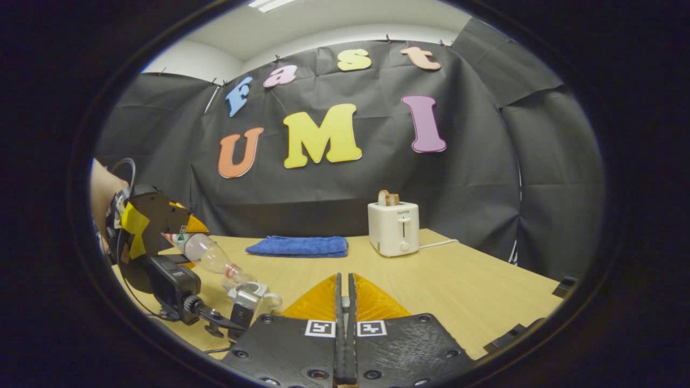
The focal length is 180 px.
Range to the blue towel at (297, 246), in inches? 21.6
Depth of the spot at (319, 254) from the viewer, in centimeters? 51.6
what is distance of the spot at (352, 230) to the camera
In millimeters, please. 722
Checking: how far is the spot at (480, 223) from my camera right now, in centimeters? 58.4
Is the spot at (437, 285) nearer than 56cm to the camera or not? Yes.
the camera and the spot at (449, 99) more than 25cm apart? Yes.
